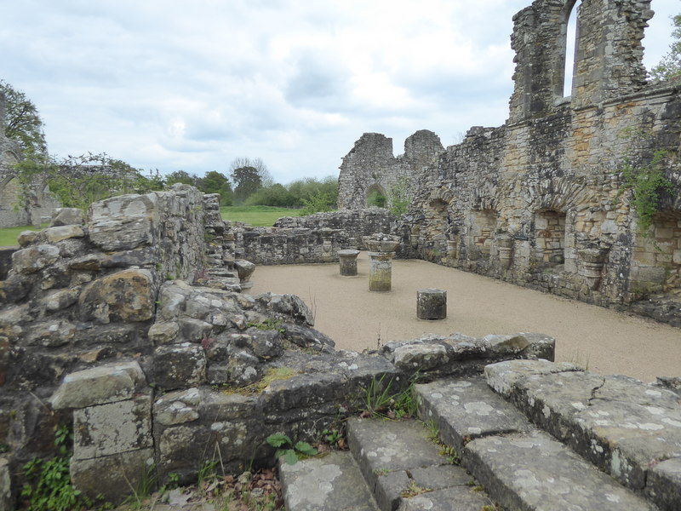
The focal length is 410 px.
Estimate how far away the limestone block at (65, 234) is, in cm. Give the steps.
Endpoints: (41, 237), (83, 230)
Real size ≈ 30.1 cm
Size in the image = √((83 - 41)² + (237 - 230)²) = 43 px
Distance from the camera = focal length · real size / size in the image = 410 · 30.1 / 43 = 287.0 cm
